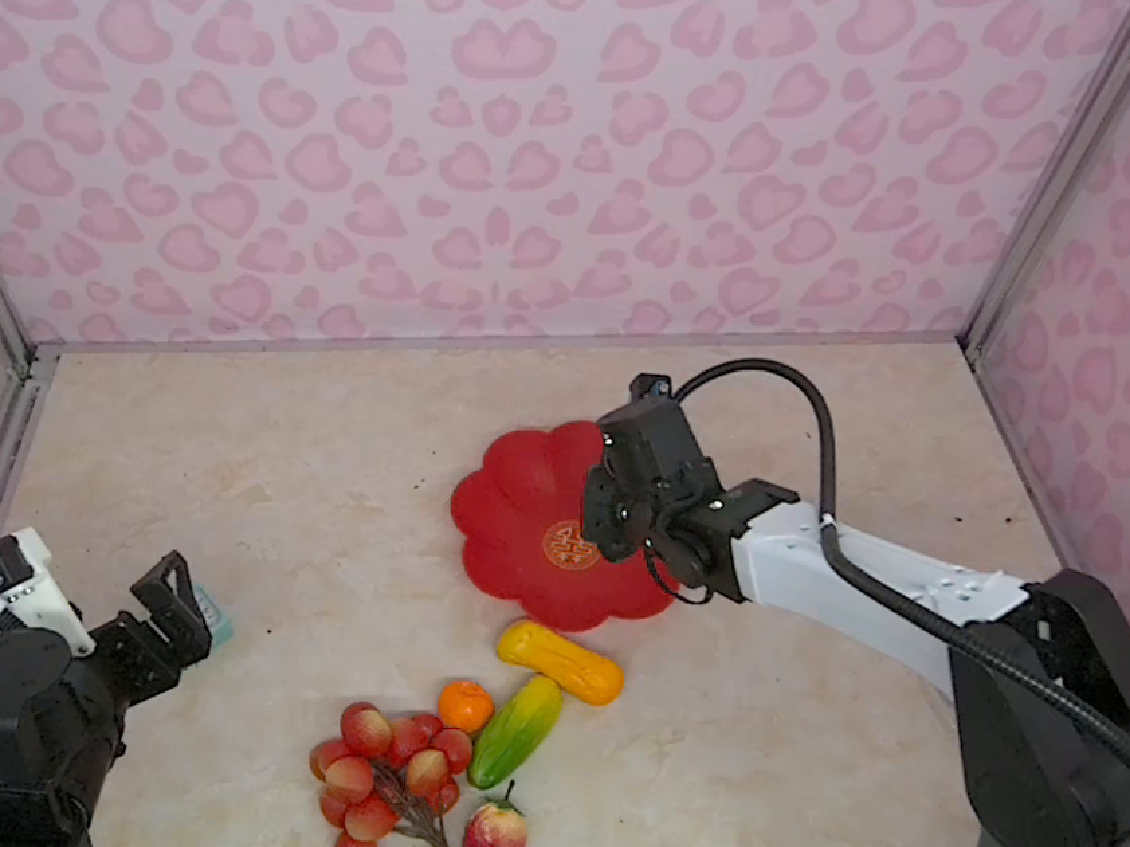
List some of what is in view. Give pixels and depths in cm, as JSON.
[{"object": "red fake grape bunch", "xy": [391, 773], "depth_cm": 85.6}, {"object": "small fake orange", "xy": [465, 705], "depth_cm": 89.1}]
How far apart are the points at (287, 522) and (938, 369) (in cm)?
80.3
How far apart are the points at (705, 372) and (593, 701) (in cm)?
32.0
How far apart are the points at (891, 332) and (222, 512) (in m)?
0.850
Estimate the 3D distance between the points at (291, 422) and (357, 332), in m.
0.160
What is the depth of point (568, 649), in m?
0.932
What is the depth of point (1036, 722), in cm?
48.3
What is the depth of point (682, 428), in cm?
74.3
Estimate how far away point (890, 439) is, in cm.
114.7
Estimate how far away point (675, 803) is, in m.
0.879
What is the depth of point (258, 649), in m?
0.978
